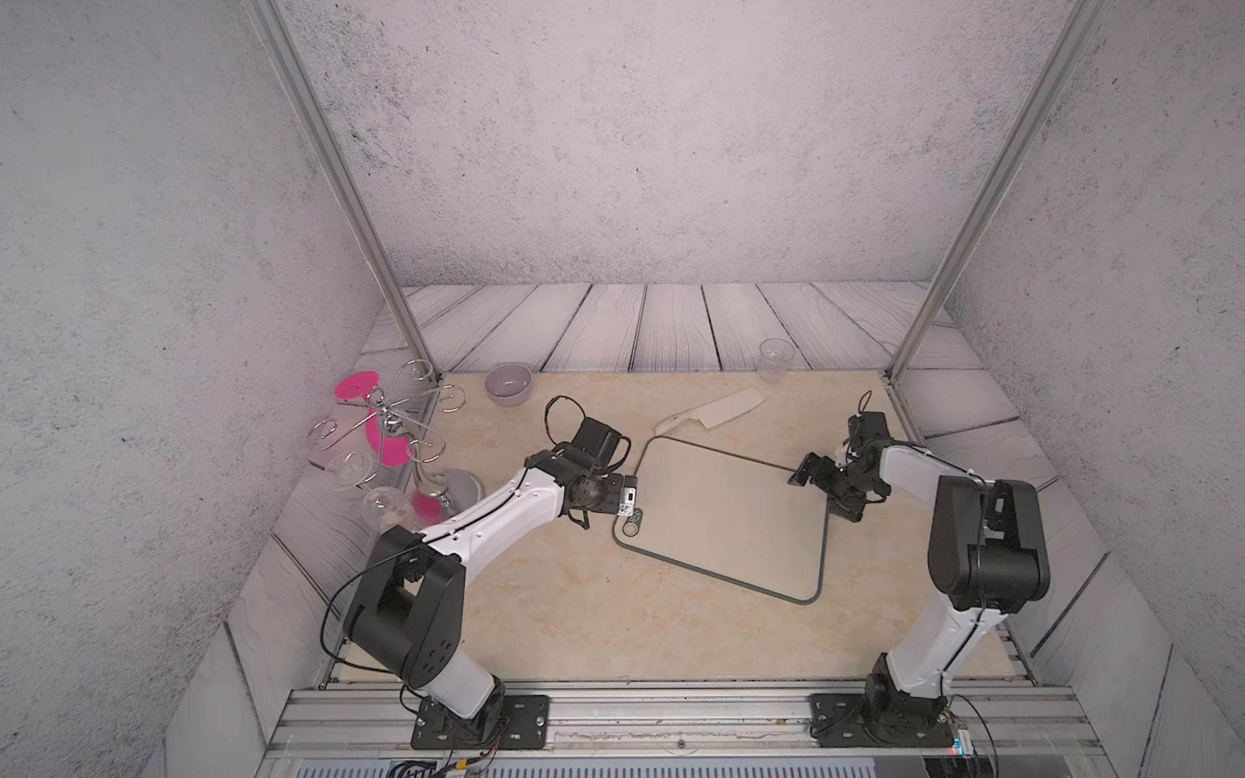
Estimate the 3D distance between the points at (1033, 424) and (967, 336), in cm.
24.1
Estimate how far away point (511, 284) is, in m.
1.087
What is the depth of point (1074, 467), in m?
0.766
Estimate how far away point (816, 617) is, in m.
0.856
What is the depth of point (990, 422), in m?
0.951
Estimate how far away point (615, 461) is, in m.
1.069
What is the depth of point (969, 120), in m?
0.839
